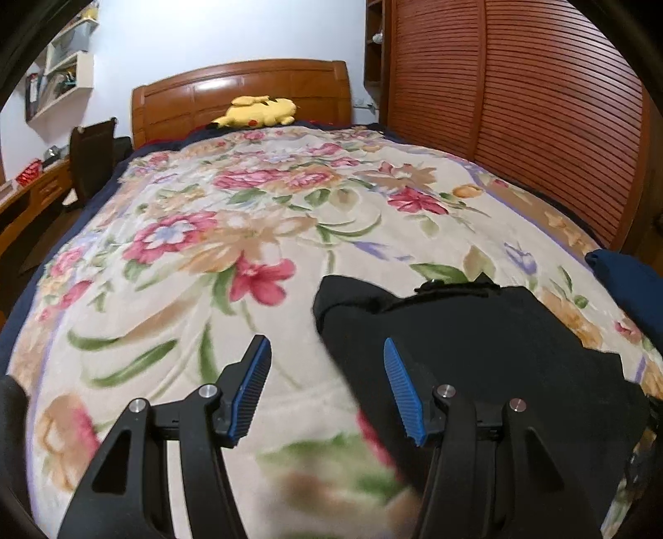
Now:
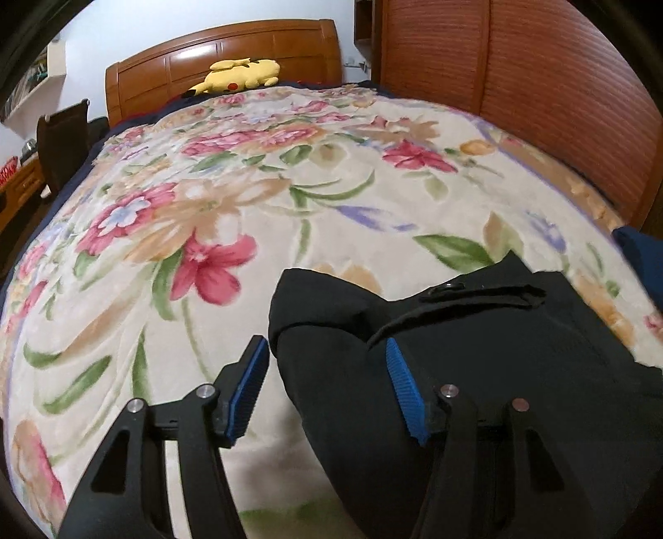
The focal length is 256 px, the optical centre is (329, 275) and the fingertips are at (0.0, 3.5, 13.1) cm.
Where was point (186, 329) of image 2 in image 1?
[246, 321]
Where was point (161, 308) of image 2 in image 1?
[222, 306]
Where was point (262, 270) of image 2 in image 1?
[301, 283]
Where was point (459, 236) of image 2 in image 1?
[444, 264]
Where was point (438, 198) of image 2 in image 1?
[431, 235]
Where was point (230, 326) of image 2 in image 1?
[281, 319]
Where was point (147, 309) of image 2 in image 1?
[209, 307]
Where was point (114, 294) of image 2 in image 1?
[174, 295]
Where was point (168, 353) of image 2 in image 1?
[232, 337]
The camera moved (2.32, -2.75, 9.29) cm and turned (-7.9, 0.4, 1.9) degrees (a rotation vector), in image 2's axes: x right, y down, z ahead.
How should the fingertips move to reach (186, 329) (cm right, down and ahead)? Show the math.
Match in image 1: (246, 321)
Lens distortion: too large to triangulate
Depth by eye ≈ 18.0 cm
Right of the camera ≈ -11.5 cm
Down from the camera ≈ 4.4 cm
From the fingertips = (right, down, depth) − fingertips = (-11.5, 4.4, 18.0) − (0.0, 3.5, 13.1) = (-11.5, 0.9, 4.9) cm
Is that point where the fingertips would close? no
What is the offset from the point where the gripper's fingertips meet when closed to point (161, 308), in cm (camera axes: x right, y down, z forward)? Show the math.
Match in image 1: (222, 306)
Lens distortion: too large to triangulate
Depth by eye ≈ 19.4 cm
Right of the camera ≈ -15.2 cm
Down from the camera ≈ 3.0 cm
From the fingertips = (right, down, depth) − fingertips = (-15.2, 3.0, 19.4) − (0.0, 3.5, 13.1) = (-15.2, -0.5, 6.3) cm
Is that point where the fingertips would close? no
